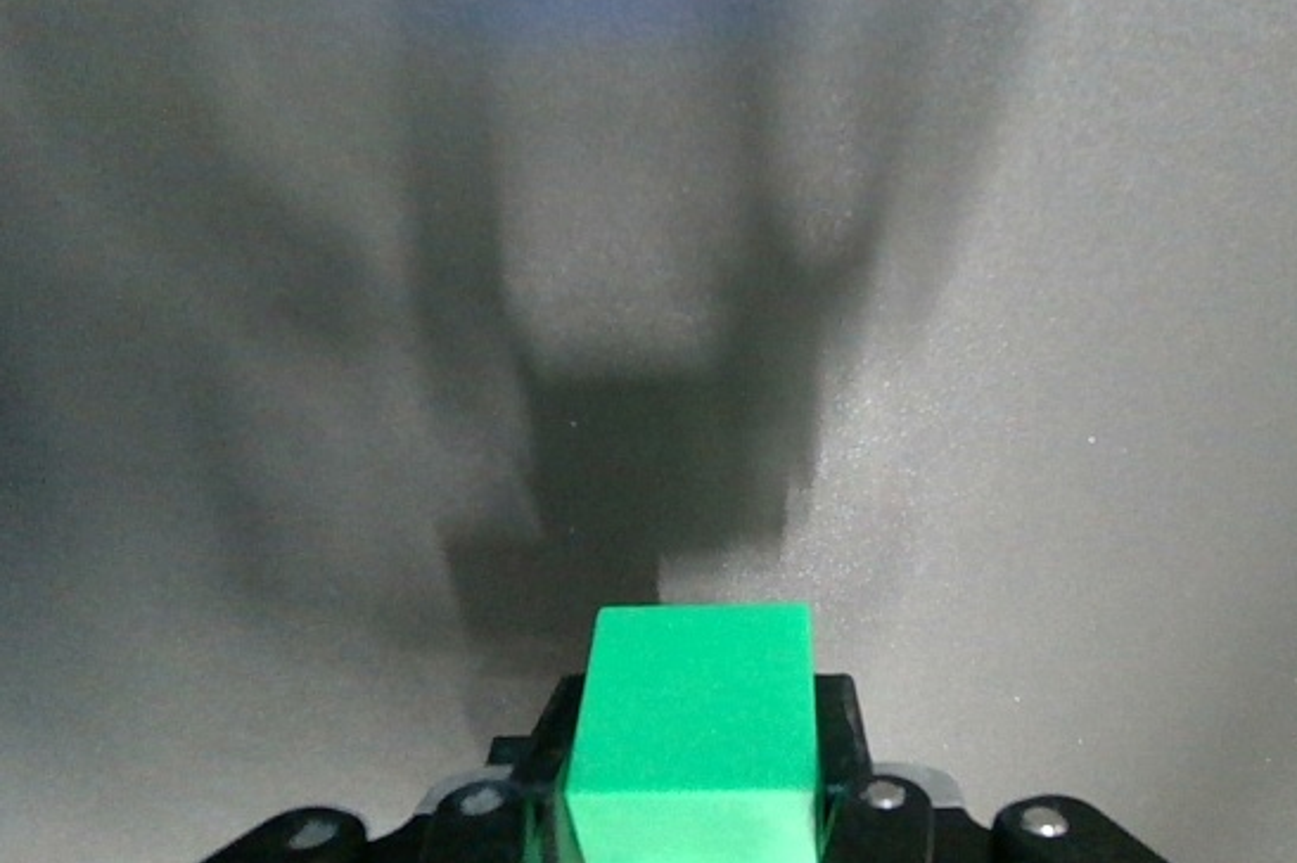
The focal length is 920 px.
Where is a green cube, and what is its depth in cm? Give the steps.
Pixel: (695, 757)
Edge pixels: (567, 764), (818, 759)
Apparent span = √((818 - 567)² + (764 - 759)²) = 251 px
Real span ≈ 3.5 cm
Depth = focal length · real span / apparent span = 920 · 3.5 / 251 = 12.8 cm
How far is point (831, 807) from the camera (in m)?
0.12
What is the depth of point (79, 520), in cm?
17.1
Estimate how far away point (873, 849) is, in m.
0.10
